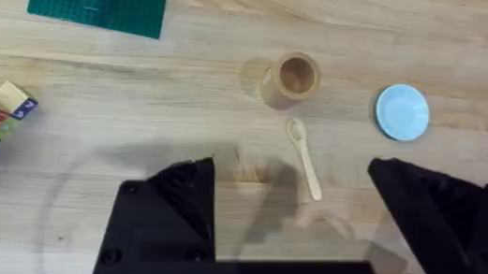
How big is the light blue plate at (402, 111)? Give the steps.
Real span ≈ 8.0 cm
Opposite edges: (401, 84), (401, 141)
Span in the image = 141 - 84 = 57 px
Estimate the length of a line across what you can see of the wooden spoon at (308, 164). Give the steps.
Real span ≈ 11.2 cm
Opposite edges: (292, 118), (321, 198)
Span in the image = sqrt((321 - 292)^2 + (198 - 118)^2) = 85 px
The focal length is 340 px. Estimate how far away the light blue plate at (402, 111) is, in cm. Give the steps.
Depth = focal length * real span / span in the image = 340 * 8.0 / 57 = 47.7 cm
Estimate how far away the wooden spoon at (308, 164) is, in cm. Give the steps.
Depth = focal length * real span / span in the image = 340 * 11.2 / 85 = 44.8 cm
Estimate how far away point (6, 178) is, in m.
0.392
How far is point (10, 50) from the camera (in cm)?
40.8
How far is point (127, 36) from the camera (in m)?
0.432
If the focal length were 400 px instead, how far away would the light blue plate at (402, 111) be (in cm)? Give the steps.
Depth = focal length * real span / span in the image = 400 * 8.0 / 57 = 56.1 cm
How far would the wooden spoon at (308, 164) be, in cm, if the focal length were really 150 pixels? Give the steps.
Depth = focal length * real span / span in the image = 150 * 11.2 / 85 = 19.8 cm
